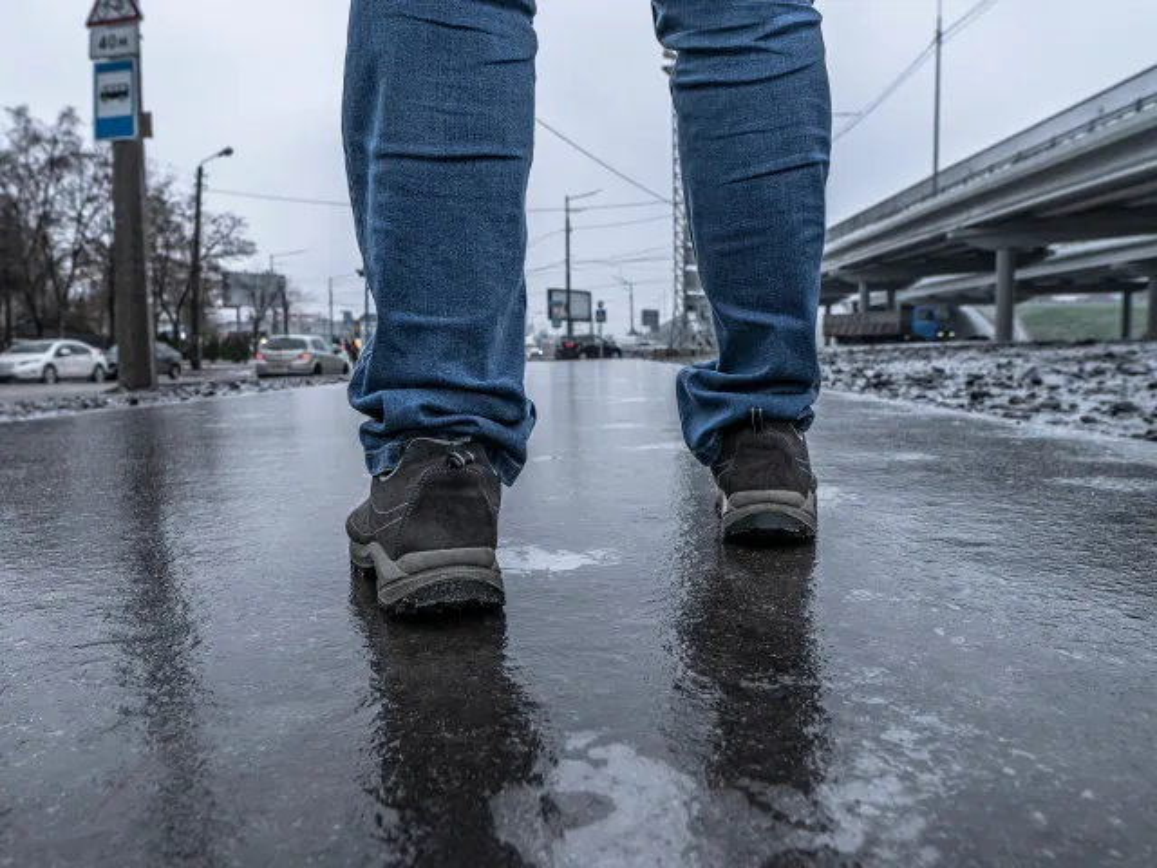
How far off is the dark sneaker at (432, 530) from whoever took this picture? Somewhere near 960 millimetres.
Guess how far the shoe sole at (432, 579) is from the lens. Roughly 940 millimetres from the viewpoint.
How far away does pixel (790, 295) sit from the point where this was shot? Looks like 1221 millimetres.
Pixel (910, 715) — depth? Somewhere near 778 millimetres.
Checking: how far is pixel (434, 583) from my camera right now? Estimated at 940 millimetres.
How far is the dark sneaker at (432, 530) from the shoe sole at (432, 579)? Best guess: 37 millimetres.
